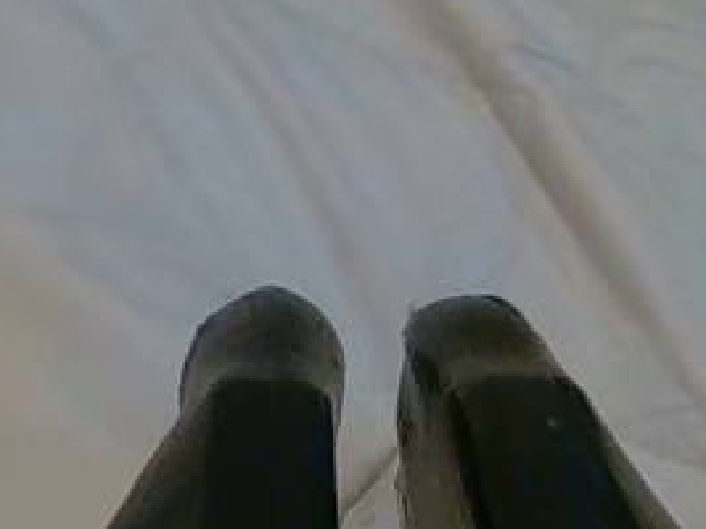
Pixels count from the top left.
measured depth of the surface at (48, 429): 20.3 centimeters
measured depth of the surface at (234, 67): 28.5 centimeters
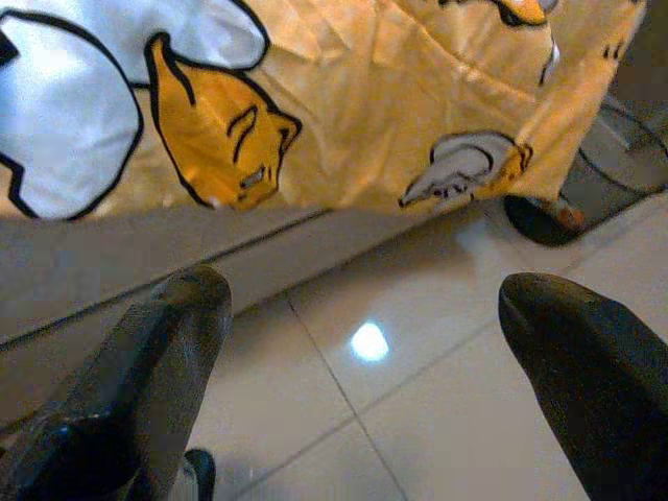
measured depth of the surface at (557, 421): 8.2 centimeters
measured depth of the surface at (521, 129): 58.6 centimeters
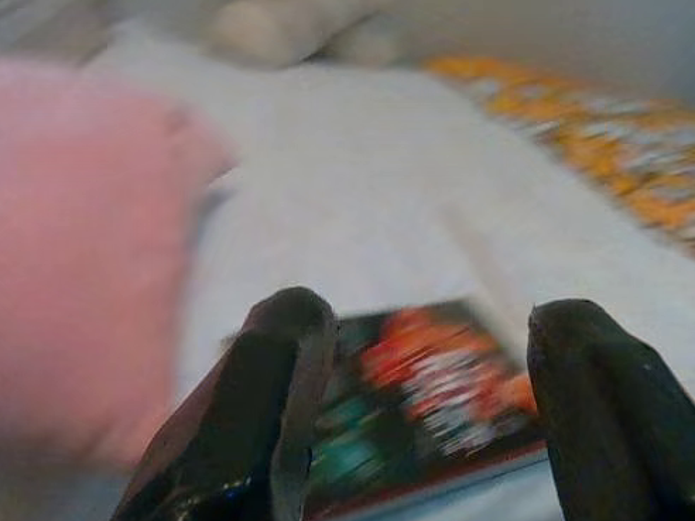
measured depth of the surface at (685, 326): 54.6 centimeters
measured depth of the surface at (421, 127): 95.9 centimeters
